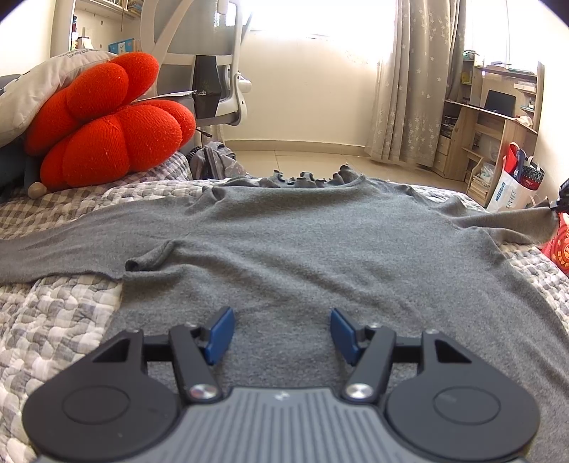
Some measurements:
In this picture, how far from the camera is the grey sweater at column 285, row 249, in centimetres? No need to be exact. Leave out the unit.

22

Of pixel column 412, row 77 and pixel column 501, row 291, which one is farther from the camera?

pixel column 412, row 77

Give me the depth of pixel column 404, row 121. In centimetres, please. No need to be exact. Leave out the unit.

186

Next, the distance between the grey sweater at column 285, row 249 and pixel column 262, row 109. In centimetres, please. No need to be exact. Leave out the unit.

210

What is the depth value of pixel column 227, row 382, in centimetres? No need to be exact. Leave out the unit.

12

